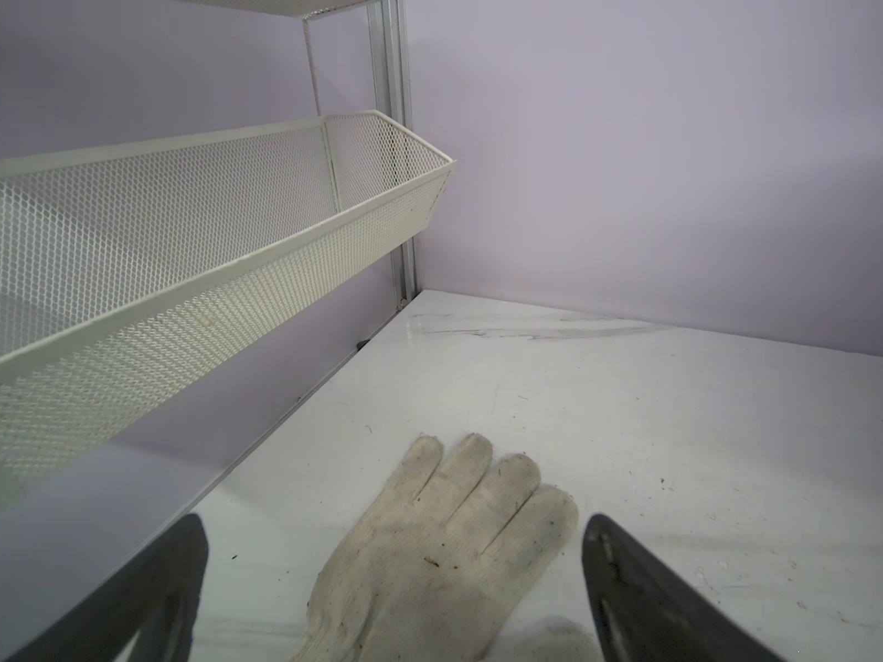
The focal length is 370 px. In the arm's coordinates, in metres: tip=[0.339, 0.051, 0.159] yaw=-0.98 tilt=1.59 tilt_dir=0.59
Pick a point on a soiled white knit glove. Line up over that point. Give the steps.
Soiled white knit glove: pixel (427, 575)
Where the gripper would land: below the picture
Error right in the picture ≈ 0.007 m
Error up in the picture ≈ 0.073 m
Picture right, in the arm's axes = (cos(yaw), sin(yaw)) = (cos(-0.98), sin(-0.98)) = (0.557, -0.830)
Picture up, in the arm's axes = (-sin(yaw), cos(yaw)) = (0.830, 0.557)
Move = error right · picture right + error up · picture up = 0.007 · (0.557, -0.830) + 0.073 · (0.830, 0.557) = (0.064, 0.035) m
New position = tip + move = (0.339, 0.051) + (0.064, 0.035) = (0.403, 0.086) m
Length of the move = √(0.064² + 0.035²) = 0.073 m
Lined up before moving (within 0.02 m)? 0.073 ≥ 0.02, so no
